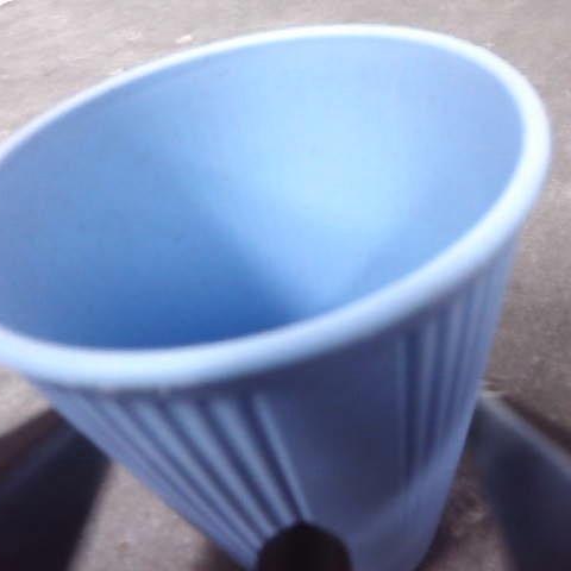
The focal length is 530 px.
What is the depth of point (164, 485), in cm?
7.9
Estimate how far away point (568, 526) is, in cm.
7.7
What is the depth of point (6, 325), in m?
0.073
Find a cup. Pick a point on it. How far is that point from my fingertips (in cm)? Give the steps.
Where the fingertips would meet: at (294, 387), depth: about 13.4 cm
Cup: at (239, 255), depth: about 12.8 cm
Ahead = object depth - fingertip depth = 12.8 - 13.4 = -0.6 cm
Right of the fingertips: about -1.3 cm
Down from the fingertips: about -3.3 cm
Distance = sqrt(ahead^2 + right^2 + down^2) = sqrt((-0.6)^2 + (-1.3)^2 + (-3.3)^2) = 3.6 cm
